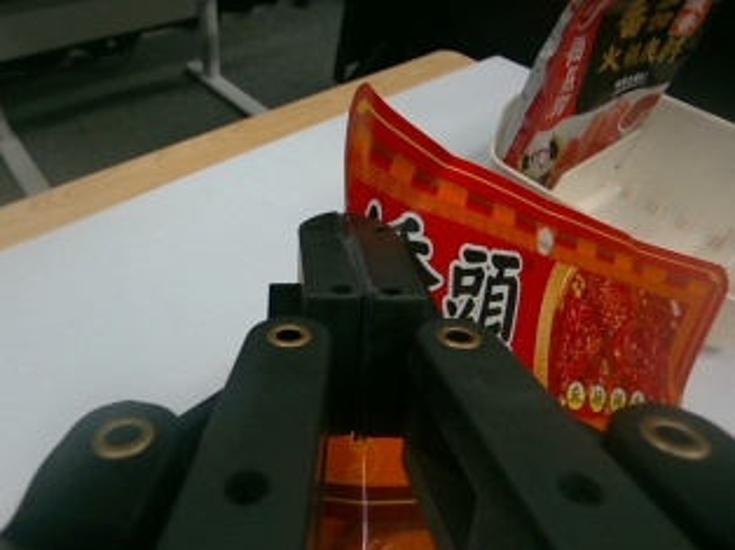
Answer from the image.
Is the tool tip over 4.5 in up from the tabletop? yes
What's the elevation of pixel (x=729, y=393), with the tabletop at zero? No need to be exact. ~0 in
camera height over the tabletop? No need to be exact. ~11 in
